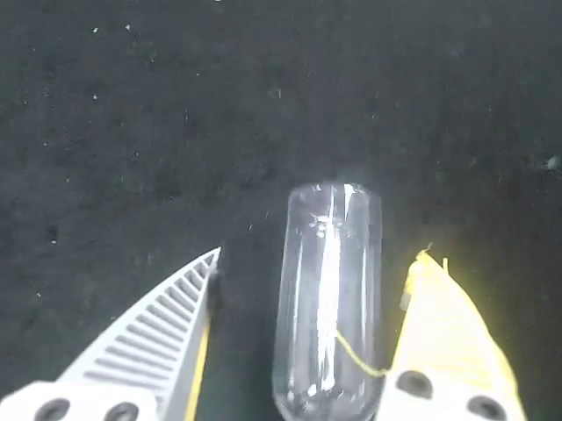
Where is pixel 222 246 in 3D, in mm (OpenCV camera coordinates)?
(-23, 20, 190)

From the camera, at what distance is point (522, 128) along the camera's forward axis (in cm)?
24.5

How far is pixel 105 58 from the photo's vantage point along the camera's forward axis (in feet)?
0.708

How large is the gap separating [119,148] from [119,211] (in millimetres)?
33

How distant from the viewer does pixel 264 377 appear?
0.561 ft

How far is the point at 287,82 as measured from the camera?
9.00 inches

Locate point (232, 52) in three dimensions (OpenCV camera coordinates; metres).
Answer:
(-0.022, -0.088, 0.230)

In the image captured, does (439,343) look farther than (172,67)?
No

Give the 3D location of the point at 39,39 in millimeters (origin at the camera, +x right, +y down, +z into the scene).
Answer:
(-124, -88, 213)

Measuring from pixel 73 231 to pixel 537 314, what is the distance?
23.3cm

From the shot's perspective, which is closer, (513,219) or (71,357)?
(71,357)

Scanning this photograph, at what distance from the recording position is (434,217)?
0.216 metres

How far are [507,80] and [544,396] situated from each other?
0.185 metres

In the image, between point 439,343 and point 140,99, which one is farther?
point 140,99

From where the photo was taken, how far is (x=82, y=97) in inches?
8.09

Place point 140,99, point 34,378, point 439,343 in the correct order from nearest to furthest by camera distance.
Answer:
point 439,343 < point 34,378 < point 140,99

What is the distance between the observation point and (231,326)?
0.580 ft

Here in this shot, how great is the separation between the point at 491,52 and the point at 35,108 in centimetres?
27.4

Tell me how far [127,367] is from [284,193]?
13.2cm

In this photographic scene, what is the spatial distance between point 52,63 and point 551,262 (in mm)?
287

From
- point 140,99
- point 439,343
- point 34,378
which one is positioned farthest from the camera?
point 140,99

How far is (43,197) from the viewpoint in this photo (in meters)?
0.184

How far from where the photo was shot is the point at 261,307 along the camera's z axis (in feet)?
0.596
